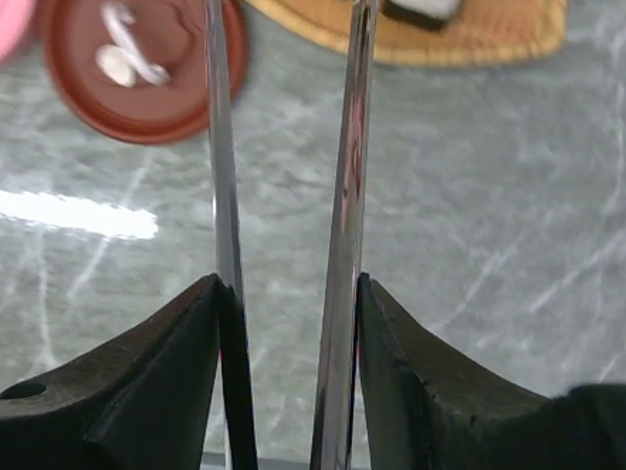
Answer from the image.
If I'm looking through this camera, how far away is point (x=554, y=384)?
~0.407 metres
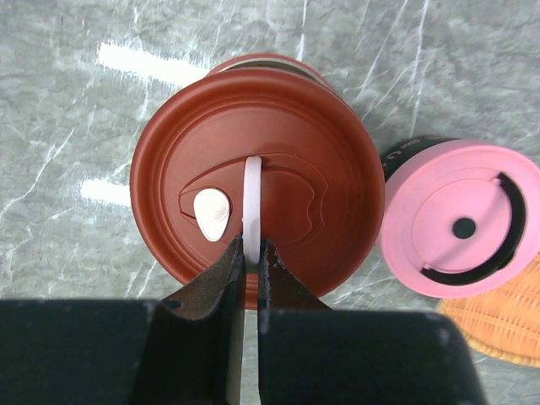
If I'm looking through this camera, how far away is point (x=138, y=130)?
~0.279 metres
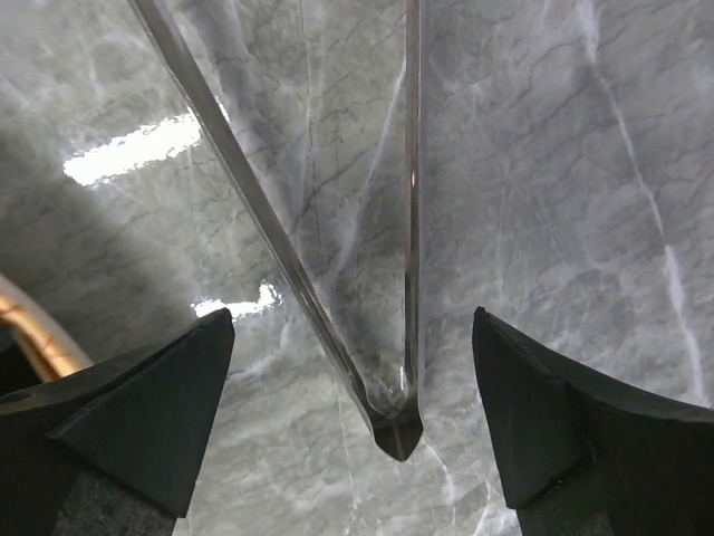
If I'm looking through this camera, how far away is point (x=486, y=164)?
~0.155 metres
